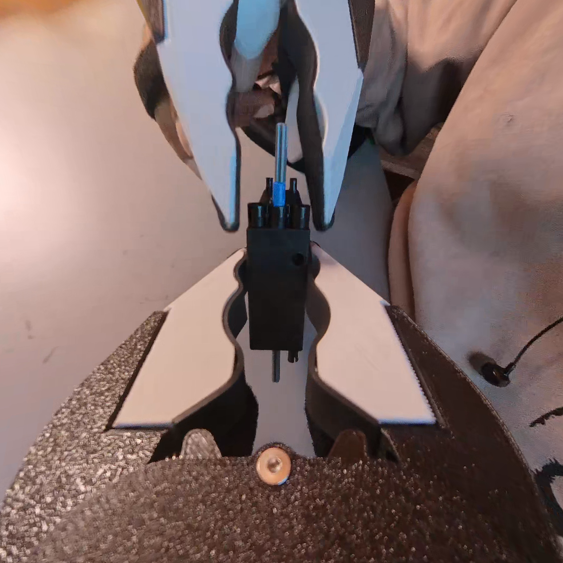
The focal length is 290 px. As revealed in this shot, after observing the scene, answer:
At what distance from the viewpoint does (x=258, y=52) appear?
148mm

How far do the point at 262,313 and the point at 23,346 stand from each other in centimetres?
13.8

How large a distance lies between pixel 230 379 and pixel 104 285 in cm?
15.6

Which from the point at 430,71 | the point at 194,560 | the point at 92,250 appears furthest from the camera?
the point at 430,71

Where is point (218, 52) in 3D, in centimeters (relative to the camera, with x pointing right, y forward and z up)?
(-2.2, 10.3, 8.0)

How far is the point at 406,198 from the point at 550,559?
282mm

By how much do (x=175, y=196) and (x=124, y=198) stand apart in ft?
0.124

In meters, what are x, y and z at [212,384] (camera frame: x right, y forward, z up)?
(-0.017, 0.071, -0.025)

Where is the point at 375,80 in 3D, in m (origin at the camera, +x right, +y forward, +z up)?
(0.091, 0.281, 0.194)

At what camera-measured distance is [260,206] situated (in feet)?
0.365

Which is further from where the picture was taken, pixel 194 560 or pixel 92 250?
pixel 92 250

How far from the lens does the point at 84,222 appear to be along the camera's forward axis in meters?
0.205

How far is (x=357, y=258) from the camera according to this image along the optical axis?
0.885 feet

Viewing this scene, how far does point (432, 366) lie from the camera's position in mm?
76

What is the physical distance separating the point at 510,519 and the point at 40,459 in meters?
0.085

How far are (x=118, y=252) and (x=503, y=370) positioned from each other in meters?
0.256

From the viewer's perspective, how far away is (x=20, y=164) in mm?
212

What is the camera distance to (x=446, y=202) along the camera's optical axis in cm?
21.9

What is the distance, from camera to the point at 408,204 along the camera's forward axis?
279 millimetres

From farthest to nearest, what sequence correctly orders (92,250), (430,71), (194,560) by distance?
(430,71) > (92,250) > (194,560)

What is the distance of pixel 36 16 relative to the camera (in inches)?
11.80

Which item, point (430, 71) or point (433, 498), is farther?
point (430, 71)
